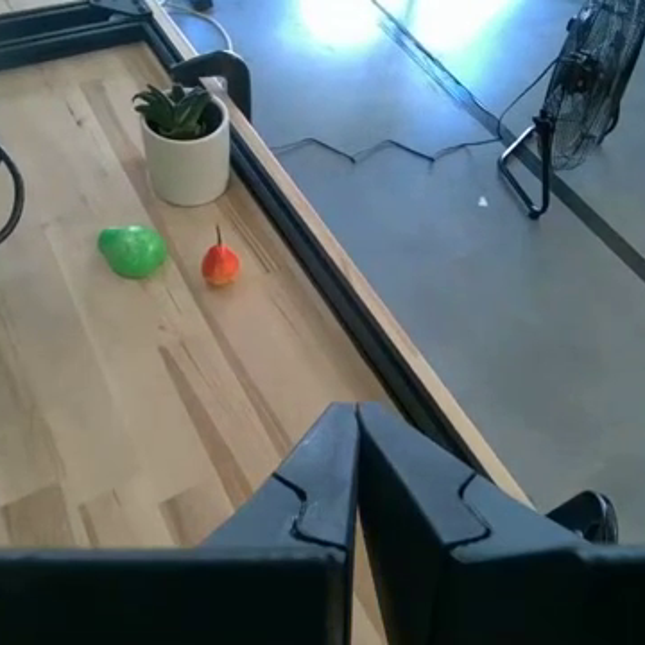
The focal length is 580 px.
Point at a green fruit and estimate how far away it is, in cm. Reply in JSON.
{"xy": [135, 249], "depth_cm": 48.0}
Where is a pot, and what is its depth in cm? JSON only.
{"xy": [190, 163], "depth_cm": 49.6}
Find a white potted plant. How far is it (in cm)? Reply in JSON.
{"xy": [181, 113], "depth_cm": 48.9}
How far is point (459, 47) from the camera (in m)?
2.365
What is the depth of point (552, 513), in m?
0.412
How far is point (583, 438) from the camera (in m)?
1.417
